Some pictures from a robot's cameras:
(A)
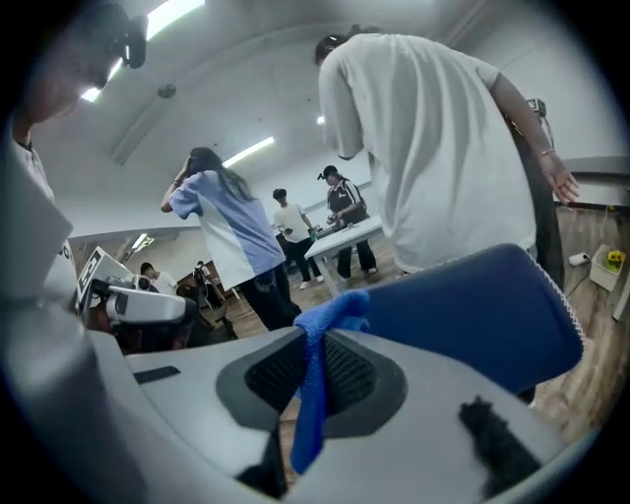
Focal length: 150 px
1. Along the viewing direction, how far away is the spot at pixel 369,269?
2.09 metres
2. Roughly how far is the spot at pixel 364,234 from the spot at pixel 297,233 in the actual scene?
1.56 metres
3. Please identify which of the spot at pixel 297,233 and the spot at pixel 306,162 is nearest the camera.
the spot at pixel 297,233
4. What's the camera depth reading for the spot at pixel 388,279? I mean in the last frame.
1.66 metres
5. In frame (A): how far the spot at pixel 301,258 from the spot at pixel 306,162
2.78 metres
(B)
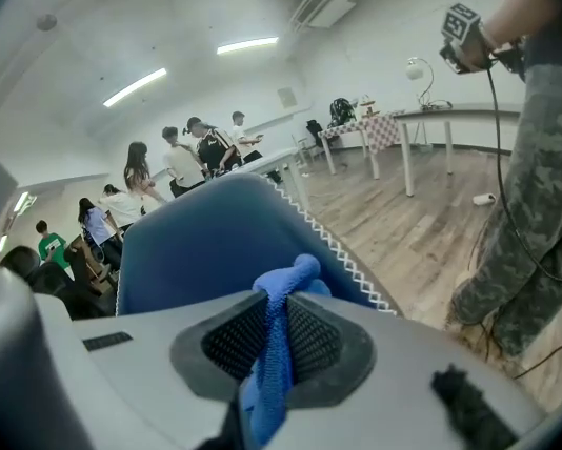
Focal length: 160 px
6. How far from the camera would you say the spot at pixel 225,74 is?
2.79 metres
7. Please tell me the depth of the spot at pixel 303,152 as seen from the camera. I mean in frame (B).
4.09 metres
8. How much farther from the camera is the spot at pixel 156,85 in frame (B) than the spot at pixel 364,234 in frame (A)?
1.17 metres
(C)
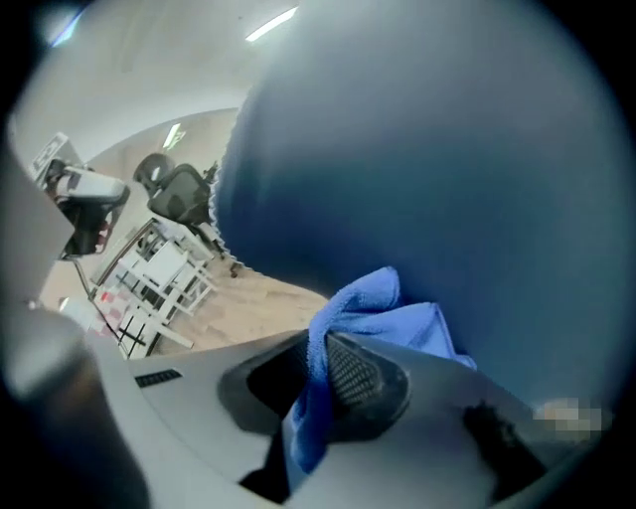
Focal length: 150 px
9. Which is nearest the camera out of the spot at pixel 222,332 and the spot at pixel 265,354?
the spot at pixel 265,354
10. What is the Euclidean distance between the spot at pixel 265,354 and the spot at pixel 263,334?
0.91 metres
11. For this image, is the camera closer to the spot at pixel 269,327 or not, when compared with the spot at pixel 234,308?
yes
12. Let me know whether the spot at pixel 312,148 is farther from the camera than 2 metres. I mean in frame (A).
yes
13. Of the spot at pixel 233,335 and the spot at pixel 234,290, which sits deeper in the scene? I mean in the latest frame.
the spot at pixel 234,290
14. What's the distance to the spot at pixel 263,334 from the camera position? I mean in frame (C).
0.82 metres
